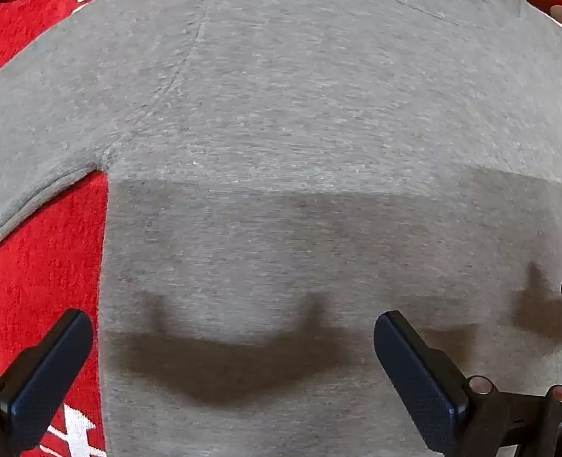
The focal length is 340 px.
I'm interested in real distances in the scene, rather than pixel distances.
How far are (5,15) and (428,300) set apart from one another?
16.01 inches

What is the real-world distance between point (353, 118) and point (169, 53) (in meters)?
0.105

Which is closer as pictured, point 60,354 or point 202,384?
point 60,354

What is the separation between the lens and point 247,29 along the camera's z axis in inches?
6.43

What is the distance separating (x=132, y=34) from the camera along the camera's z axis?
16.3 cm

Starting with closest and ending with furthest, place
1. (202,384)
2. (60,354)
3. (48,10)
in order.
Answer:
(60,354) < (202,384) < (48,10)

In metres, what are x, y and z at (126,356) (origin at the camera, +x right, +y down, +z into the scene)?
(-0.072, 0.063, 0.142)

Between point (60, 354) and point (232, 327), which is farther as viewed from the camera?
point (232, 327)

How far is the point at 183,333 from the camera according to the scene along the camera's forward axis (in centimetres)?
14.5

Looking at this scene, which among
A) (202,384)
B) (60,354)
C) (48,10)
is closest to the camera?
(60,354)

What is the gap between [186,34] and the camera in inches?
6.39

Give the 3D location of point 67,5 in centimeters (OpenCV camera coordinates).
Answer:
(-17.1, -18.6, 19.4)

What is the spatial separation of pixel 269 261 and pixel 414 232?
72 mm

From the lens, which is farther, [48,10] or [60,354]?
[48,10]

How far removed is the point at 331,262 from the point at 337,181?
1.48 inches

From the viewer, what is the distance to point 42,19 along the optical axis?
19.8 cm

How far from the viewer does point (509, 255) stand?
160mm

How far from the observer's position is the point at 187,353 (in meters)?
0.144

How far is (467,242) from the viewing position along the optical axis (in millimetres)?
159

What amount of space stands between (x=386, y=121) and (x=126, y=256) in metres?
0.146

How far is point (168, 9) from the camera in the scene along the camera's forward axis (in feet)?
0.543

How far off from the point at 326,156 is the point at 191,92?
0.075 m

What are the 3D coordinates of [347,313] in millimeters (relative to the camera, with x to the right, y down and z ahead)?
(32, 39, 151)
